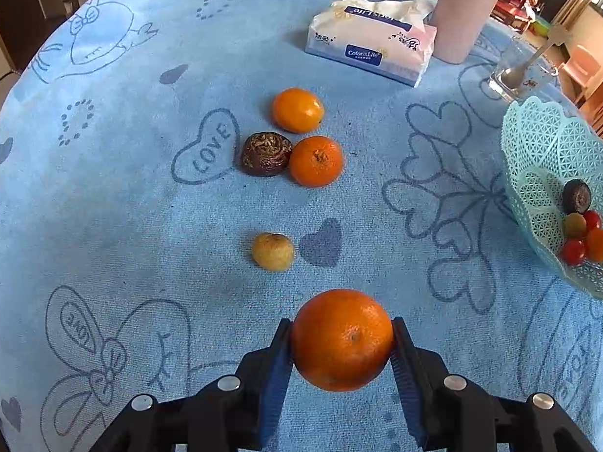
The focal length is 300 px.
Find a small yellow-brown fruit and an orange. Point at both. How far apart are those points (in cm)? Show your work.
Small yellow-brown fruit: at (272, 252), depth: about 18.6 cm
Orange: at (340, 333), depth: about 9.7 cm
Difference in the image plane: about 5.0 cm
Depth difference = 18.6 - 9.7 = 8.9 cm
Total distance = sqrt(difference in the image plane^2 + depth difference^2) = sqrt(5.0^2 + 8.9^2) = 10.2 cm
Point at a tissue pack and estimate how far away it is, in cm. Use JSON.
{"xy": [386, 38], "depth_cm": 24.2}
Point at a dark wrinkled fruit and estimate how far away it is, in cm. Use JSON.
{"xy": [267, 151], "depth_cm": 20.9}
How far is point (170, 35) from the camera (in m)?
0.269
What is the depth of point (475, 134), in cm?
27.1
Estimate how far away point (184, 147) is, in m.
0.220
